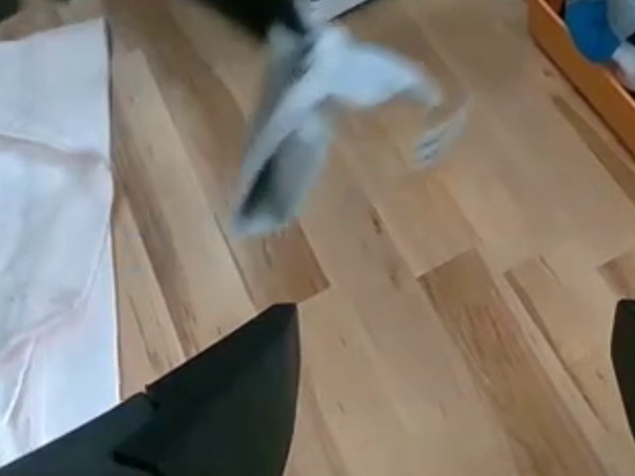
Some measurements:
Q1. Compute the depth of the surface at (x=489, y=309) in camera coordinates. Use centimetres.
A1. Estimated at 35.8 centimetres.

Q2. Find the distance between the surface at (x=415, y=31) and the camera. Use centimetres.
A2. Close to 45.4 centimetres.

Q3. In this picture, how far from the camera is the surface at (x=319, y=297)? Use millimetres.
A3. 380 millimetres from the camera.

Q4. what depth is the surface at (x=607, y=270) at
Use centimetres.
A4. Its depth is about 35.5 centimetres.

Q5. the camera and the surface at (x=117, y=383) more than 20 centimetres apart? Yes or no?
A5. yes

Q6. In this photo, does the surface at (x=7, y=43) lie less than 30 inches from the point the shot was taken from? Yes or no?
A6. yes

